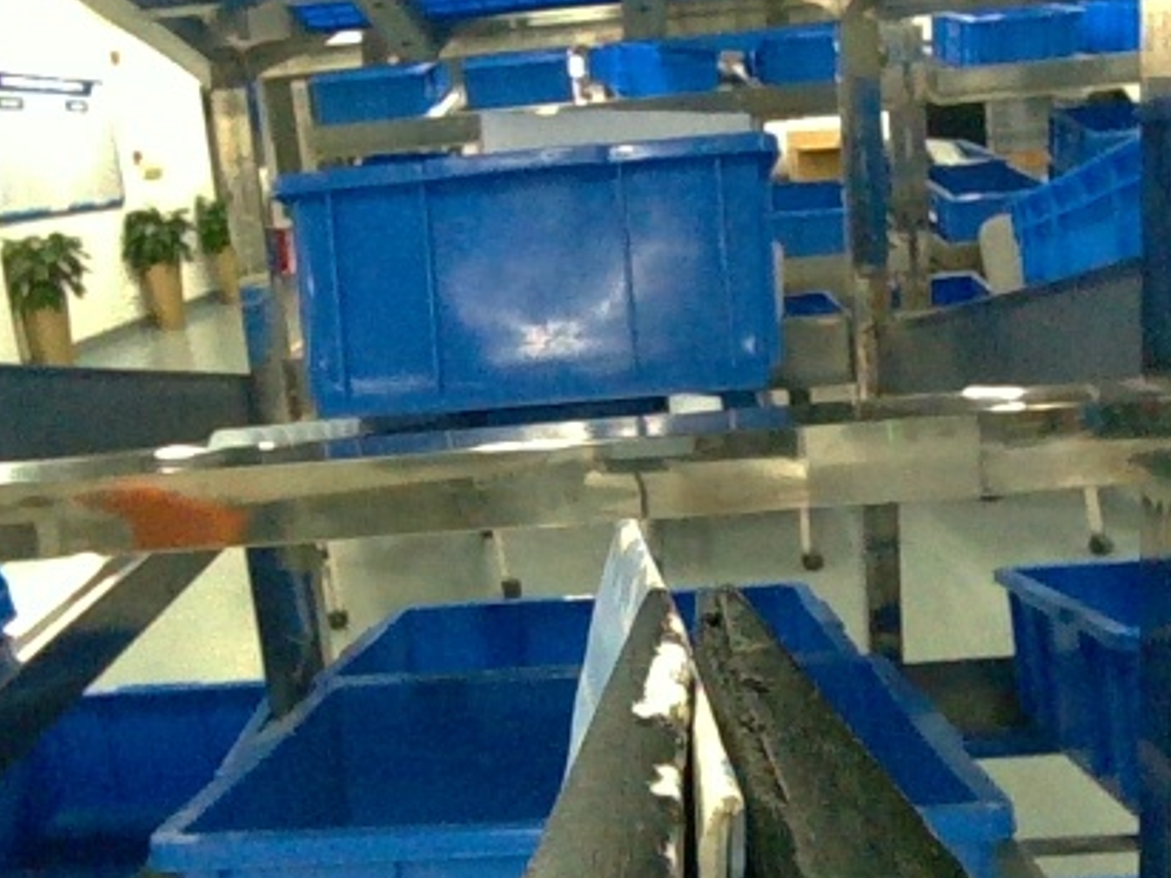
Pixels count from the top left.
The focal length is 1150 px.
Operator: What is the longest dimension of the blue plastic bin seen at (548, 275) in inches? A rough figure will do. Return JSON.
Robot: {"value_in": 13}
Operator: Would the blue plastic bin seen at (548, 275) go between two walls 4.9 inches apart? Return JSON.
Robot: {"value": false}
